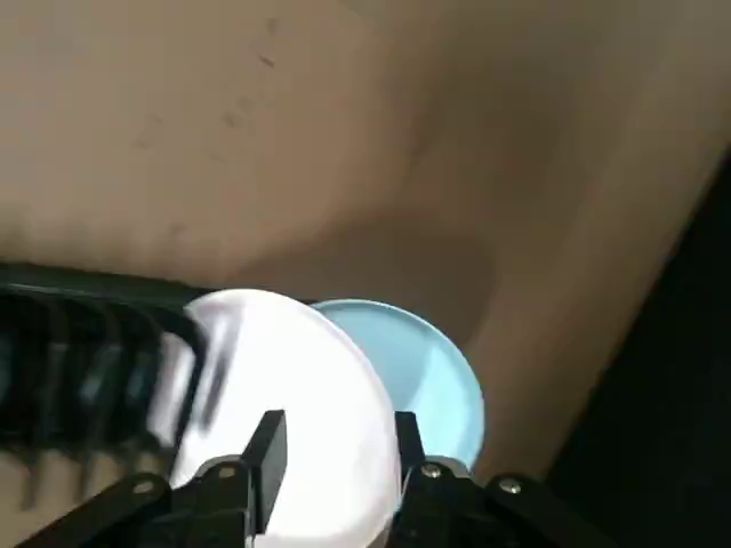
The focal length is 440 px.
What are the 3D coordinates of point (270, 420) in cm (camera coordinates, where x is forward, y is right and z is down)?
(13.8, -3.0, 4.5)

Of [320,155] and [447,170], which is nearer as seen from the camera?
[320,155]

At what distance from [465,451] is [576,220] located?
0.944ft

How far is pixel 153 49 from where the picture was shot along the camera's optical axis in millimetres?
240

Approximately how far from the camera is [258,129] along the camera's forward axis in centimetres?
28.3

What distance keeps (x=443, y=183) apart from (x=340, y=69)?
13.0 cm

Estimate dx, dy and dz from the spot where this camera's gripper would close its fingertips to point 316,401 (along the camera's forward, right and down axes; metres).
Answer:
(0.109, -0.021, 0.021)

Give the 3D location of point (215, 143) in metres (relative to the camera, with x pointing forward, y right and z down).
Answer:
(0.274, -0.094, -0.083)

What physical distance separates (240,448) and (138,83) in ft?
0.72

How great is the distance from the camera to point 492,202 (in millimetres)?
411

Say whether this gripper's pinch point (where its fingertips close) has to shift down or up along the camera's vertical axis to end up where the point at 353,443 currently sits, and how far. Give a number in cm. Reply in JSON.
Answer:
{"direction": "down", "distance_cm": 4.5}

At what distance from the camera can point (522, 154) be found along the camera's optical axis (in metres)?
0.40

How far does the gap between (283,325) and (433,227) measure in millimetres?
180

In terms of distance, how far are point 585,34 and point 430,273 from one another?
9.72 inches

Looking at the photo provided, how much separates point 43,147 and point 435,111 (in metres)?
0.26

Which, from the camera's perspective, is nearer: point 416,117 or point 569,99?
point 416,117

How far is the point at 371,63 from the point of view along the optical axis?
300mm

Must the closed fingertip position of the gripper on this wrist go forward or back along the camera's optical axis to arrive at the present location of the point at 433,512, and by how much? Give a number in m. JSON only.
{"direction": "back", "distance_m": 0.069}

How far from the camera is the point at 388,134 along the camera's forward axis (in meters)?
0.33

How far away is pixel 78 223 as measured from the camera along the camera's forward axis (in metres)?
0.26

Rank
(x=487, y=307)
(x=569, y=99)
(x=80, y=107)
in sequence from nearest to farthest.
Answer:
(x=80, y=107) → (x=569, y=99) → (x=487, y=307)

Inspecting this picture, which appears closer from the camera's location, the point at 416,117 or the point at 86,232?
the point at 86,232

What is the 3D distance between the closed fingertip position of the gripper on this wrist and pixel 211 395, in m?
0.15

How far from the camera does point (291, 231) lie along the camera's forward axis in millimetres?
325

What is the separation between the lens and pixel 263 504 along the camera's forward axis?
0.379 ft

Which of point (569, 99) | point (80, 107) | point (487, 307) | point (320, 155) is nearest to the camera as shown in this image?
point (80, 107)

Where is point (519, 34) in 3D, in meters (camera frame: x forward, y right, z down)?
(0.348, 0.121, -0.191)
